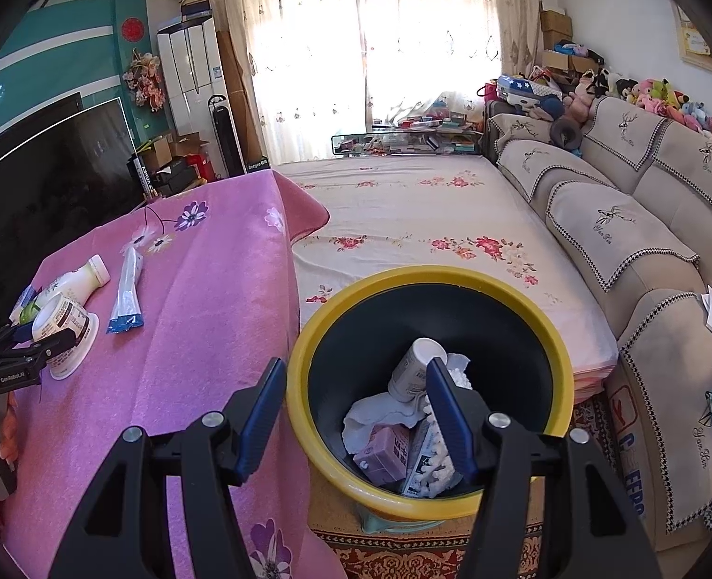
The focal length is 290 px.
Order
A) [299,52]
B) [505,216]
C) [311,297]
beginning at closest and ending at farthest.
[311,297], [505,216], [299,52]

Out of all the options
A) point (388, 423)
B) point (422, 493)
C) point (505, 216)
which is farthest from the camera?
point (505, 216)

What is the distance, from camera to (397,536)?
1.791 feet

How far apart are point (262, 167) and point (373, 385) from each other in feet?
8.62

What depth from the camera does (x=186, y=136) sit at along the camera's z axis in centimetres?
176.4

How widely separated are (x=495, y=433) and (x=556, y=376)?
173 mm

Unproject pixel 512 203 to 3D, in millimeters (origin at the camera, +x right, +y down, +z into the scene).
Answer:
(869, -477, 1384)

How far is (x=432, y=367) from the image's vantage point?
0.11m

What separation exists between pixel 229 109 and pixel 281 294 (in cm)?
232.8

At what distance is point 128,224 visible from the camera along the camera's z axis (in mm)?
363

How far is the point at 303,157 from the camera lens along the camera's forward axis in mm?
2591

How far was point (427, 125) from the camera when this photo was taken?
2.11 m

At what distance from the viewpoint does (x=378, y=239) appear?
121.5 centimetres

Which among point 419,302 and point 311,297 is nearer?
point 419,302

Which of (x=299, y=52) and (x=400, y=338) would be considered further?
(x=299, y=52)

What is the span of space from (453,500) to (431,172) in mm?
1935

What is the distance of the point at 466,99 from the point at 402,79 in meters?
0.60

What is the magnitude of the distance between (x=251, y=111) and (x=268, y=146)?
41.7 cm

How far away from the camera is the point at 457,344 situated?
31.7 cm

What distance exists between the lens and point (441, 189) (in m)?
1.56

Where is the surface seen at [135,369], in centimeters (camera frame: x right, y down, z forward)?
(-17.4, 6.3, 17.2)

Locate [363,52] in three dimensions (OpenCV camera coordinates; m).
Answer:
(0.070, -2.093, 1.905)

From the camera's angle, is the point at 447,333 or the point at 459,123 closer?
the point at 447,333
